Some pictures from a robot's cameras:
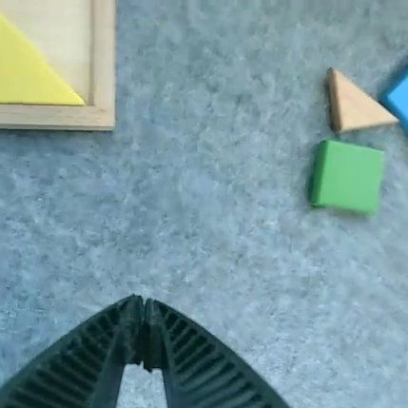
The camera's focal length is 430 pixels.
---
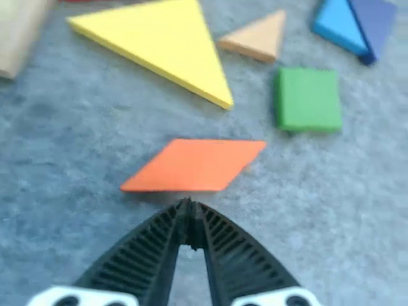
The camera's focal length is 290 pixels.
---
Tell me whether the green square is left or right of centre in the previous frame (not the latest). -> Right.
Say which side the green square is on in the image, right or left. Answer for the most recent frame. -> Right.
